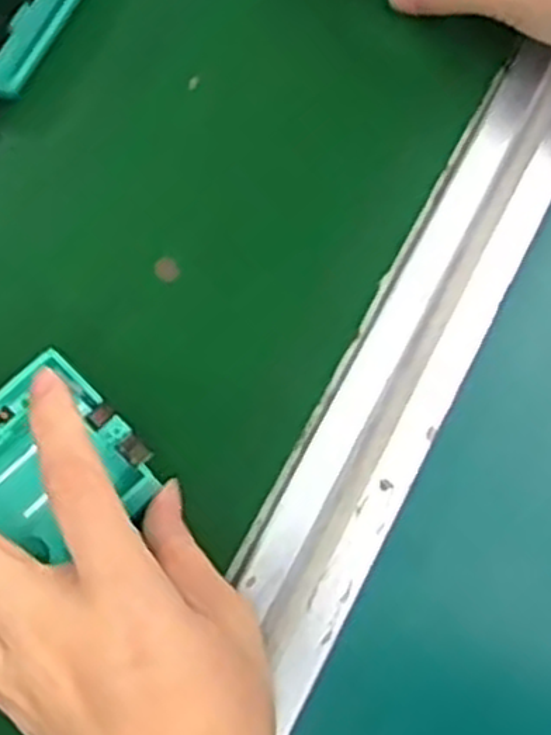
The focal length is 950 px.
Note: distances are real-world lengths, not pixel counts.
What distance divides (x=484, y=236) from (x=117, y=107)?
157 mm

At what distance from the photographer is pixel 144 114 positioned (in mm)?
385

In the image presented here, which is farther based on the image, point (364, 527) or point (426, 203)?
point (426, 203)

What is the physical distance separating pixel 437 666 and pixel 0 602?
33.3 centimetres

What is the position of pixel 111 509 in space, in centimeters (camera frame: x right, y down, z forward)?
(-4.5, 3.9, 26.4)

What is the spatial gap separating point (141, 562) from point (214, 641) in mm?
30

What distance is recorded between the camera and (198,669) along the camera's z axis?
258 mm

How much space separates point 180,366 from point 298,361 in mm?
43

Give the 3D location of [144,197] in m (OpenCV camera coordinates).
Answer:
(-0.051, -0.066, 0.372)

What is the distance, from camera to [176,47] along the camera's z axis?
392 mm

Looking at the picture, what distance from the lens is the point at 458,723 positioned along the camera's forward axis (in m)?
0.52

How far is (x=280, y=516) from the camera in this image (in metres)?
0.33

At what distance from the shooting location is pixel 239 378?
34.3 centimetres

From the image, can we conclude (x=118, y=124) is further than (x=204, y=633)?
Yes

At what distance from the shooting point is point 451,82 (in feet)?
1.22

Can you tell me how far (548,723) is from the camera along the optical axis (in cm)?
51.0

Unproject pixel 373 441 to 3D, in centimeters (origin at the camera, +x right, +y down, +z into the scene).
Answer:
(3.4, 2.6, 32.9)

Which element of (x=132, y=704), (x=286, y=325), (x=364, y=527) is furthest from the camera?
(x=286, y=325)

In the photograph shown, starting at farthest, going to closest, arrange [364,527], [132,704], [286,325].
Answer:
1. [286,325]
2. [364,527]
3. [132,704]

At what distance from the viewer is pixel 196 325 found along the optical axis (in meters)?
0.35

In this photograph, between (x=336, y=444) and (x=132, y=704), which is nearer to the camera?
(x=132, y=704)

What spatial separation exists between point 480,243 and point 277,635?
0.522ft

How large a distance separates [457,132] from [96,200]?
14.4 cm
